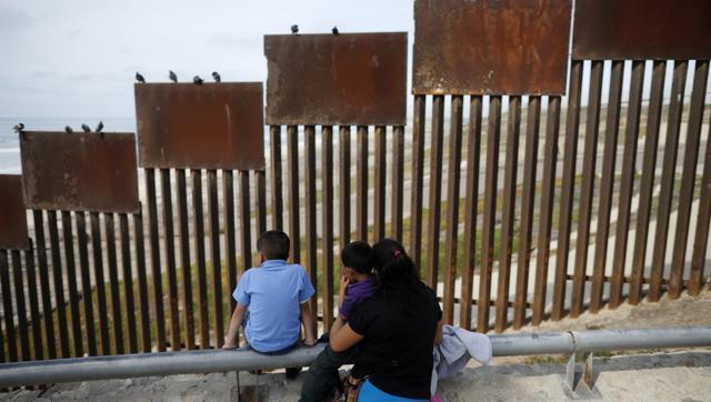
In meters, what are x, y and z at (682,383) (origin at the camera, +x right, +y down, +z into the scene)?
(2.04, 1.14, 3.40)

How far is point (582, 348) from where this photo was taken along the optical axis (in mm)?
3174

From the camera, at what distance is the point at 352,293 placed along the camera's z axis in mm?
2904

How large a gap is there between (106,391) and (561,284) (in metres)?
3.55

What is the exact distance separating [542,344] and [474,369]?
56 cm

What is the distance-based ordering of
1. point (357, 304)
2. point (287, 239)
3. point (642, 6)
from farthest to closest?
point (642, 6) → point (287, 239) → point (357, 304)

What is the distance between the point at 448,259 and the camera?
443 cm

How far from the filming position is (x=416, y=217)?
435 cm

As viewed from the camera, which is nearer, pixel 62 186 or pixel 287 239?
pixel 287 239

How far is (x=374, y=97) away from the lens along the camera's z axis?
4062mm

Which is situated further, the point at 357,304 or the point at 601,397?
the point at 601,397

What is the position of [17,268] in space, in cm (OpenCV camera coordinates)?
(-300, 60, 485)

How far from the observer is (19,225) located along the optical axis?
4777 millimetres

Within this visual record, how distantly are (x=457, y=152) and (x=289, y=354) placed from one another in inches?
82.0

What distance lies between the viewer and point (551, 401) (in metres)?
3.27

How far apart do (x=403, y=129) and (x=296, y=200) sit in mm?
1035

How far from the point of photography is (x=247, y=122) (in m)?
4.17

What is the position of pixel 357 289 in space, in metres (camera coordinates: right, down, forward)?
(0.01, 0.47, 2.90)

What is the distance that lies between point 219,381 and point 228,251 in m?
1.16

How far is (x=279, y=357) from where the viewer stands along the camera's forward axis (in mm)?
3082

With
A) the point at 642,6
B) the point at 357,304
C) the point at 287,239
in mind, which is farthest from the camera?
the point at 642,6

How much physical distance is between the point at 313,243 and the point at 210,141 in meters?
1.15

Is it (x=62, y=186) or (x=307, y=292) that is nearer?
(x=307, y=292)
